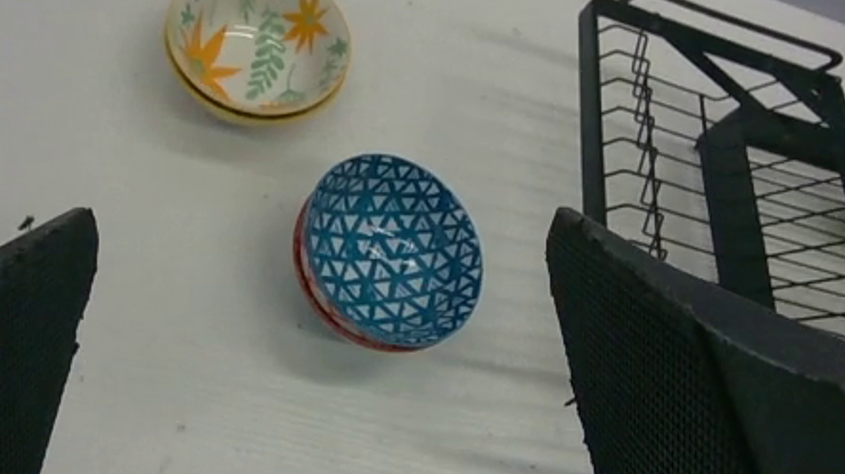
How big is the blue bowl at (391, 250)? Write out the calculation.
True size ≈ 11.8 cm
Opposite edges: (389, 155), (389, 349)
Size in pixels = 349 − 155 = 194 px
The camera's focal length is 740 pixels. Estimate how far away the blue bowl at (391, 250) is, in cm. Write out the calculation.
Depth = focal length × true size / size in pixels = 740 × 11.8 / 194 = 45.0 cm
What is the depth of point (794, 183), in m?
0.648
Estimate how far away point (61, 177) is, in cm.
46.4
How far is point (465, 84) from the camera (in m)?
0.599
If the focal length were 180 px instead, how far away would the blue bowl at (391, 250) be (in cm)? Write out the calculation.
Depth = focal length × true size / size in pixels = 180 × 11.8 / 194 = 10.9 cm
